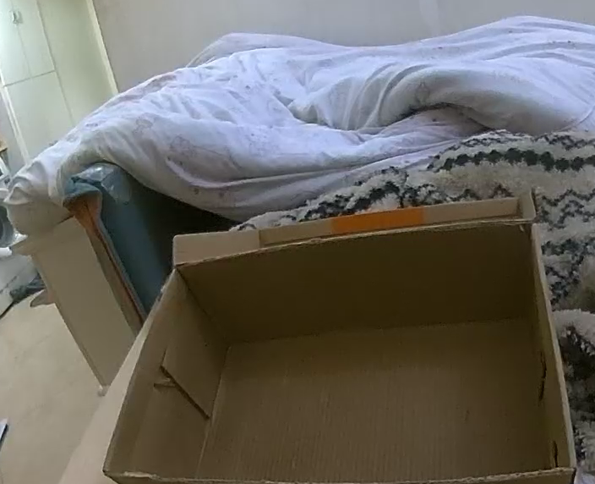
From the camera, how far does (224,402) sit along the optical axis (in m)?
0.436

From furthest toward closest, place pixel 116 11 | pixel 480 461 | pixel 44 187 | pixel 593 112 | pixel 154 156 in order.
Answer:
pixel 116 11
pixel 44 187
pixel 593 112
pixel 154 156
pixel 480 461

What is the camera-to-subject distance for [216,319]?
45.9 cm

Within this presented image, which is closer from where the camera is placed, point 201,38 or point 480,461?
point 480,461

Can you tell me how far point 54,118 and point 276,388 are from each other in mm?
3572

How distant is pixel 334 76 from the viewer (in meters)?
1.240

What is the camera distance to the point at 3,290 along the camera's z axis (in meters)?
2.725

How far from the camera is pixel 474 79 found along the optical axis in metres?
0.782

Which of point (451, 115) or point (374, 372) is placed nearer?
point (374, 372)

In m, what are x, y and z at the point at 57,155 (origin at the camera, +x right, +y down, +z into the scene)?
(-0.467, -0.192, 0.936)

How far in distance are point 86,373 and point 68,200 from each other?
114.9 cm

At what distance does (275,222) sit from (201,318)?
23.0 centimetres

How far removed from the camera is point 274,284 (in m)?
0.418

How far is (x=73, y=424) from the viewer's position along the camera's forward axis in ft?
4.592

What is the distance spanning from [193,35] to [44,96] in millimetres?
2031

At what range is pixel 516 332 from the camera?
1.261 ft

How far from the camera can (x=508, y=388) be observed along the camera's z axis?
1.146 feet

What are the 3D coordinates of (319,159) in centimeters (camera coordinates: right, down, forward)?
(2.8, -12.1, 75.9)

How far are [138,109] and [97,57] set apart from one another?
360.8 cm

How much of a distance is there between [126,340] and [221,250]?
2.237 feet

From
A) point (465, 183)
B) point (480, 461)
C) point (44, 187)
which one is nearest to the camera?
point (480, 461)

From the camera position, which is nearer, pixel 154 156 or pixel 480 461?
pixel 480 461

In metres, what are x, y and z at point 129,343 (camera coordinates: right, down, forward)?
(-0.373, 0.201, 1.092)
